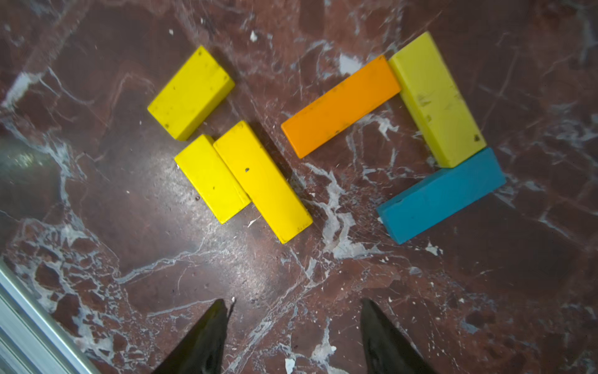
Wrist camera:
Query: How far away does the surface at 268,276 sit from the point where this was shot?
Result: 18.5 cm
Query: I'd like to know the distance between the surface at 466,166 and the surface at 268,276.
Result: 17.7 cm
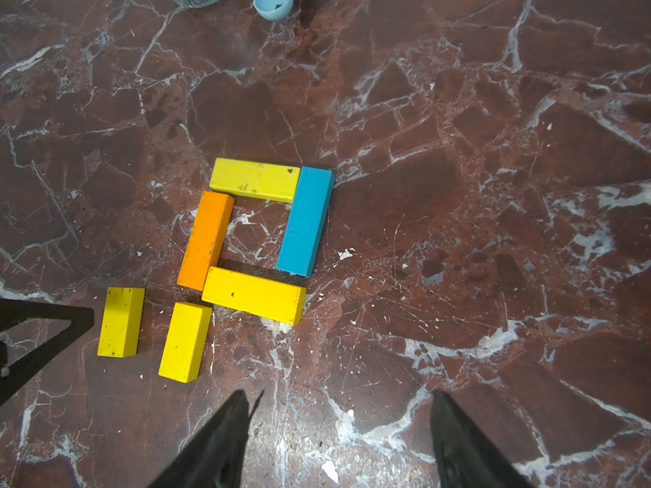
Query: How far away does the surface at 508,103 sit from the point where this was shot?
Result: 23.2 cm
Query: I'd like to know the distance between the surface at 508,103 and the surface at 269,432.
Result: 33.2 cm
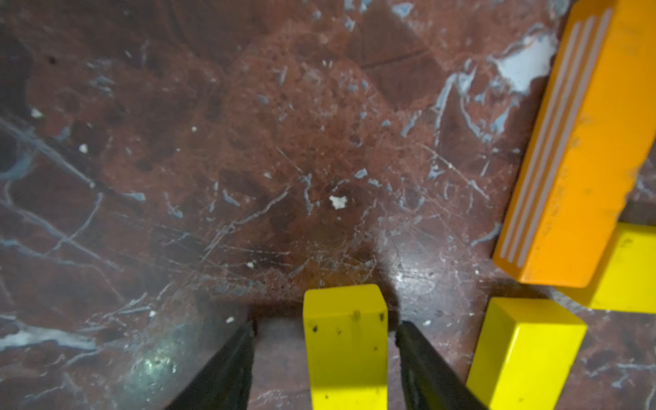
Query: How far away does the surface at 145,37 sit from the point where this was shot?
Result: 7.0 cm
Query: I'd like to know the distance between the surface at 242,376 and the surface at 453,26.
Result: 12.1 cm
